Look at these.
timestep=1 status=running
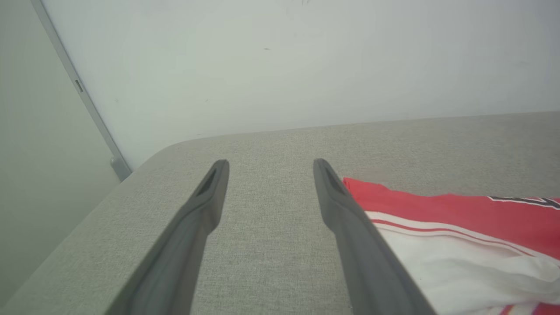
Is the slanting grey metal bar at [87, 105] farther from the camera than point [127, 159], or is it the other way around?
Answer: point [127, 159]
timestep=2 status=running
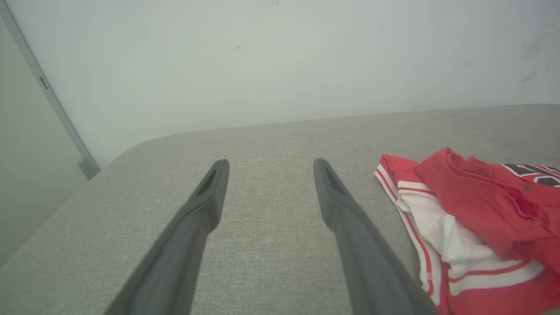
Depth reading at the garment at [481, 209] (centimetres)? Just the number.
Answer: 17.5
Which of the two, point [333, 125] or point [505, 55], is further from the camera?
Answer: point [505, 55]
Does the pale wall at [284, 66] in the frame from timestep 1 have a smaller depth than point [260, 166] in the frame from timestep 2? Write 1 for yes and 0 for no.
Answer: 0
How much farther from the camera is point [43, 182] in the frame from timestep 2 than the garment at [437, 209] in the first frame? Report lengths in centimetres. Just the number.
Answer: 38.8
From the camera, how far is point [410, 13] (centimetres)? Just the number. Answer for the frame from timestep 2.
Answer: 54.0
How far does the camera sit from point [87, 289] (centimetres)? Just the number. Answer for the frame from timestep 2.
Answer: 20.4
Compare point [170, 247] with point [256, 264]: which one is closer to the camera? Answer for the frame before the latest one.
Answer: point [170, 247]
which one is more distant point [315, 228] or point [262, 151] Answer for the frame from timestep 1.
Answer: point [262, 151]
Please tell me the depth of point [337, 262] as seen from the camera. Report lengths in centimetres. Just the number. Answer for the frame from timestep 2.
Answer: 20.2
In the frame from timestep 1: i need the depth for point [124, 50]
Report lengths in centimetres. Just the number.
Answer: 61.0
